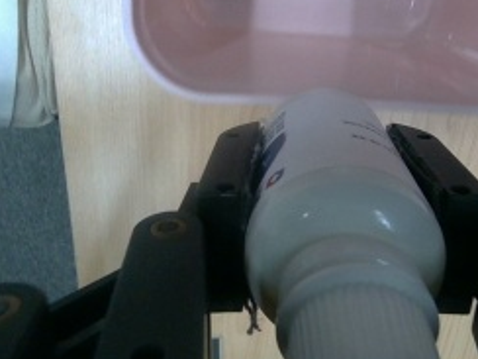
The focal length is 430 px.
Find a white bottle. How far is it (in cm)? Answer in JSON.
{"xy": [343, 248], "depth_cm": 6.2}
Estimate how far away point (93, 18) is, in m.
0.244
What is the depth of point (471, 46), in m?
0.237
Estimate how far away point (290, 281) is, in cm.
6.1
